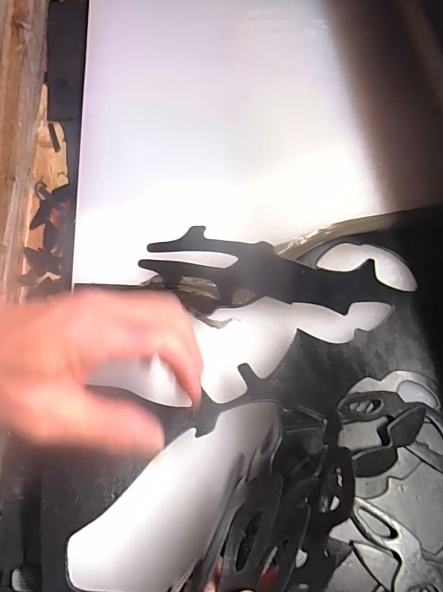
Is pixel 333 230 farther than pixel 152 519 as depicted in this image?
Yes

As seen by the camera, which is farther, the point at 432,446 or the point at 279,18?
the point at 279,18

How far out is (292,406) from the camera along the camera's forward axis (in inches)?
10.72

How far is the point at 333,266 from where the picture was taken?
0.32 metres

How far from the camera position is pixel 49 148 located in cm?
42.4

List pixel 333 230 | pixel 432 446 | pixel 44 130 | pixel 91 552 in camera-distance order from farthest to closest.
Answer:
pixel 44 130 > pixel 333 230 > pixel 432 446 > pixel 91 552

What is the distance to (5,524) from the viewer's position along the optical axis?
0.29 metres

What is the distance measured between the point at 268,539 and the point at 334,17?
57.6 centimetres

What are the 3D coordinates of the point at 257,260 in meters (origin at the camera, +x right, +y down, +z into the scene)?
(0.030, -0.030, 0.313)

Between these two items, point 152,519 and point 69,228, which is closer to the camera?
point 152,519

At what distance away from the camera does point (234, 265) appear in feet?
1.05

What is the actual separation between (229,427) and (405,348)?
170 mm

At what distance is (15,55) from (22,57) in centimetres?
1.1

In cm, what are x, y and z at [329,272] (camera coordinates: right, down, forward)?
(9.0, -2.0, 31.4)

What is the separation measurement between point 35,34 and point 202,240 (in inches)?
15.02

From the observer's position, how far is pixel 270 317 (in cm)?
33.6

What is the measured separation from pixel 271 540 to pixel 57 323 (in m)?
0.17

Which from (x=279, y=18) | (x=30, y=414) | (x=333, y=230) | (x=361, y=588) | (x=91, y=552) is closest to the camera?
(x=30, y=414)

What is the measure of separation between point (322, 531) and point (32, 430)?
170 millimetres

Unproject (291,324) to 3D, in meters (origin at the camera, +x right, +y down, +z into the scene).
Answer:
(0.063, 0.026, 0.335)

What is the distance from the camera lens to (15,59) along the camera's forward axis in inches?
17.01

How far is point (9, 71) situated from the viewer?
1.409ft

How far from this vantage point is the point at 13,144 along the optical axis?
1.281 ft
